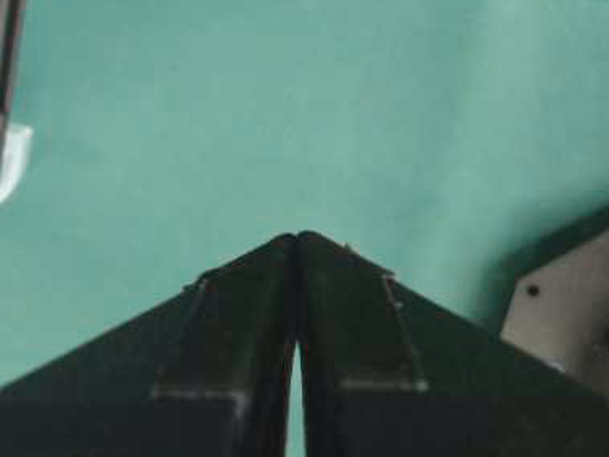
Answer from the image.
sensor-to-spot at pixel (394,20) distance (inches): 15
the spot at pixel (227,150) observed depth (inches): 16
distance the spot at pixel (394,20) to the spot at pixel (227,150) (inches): 3
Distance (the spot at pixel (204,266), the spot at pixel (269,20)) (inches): 4
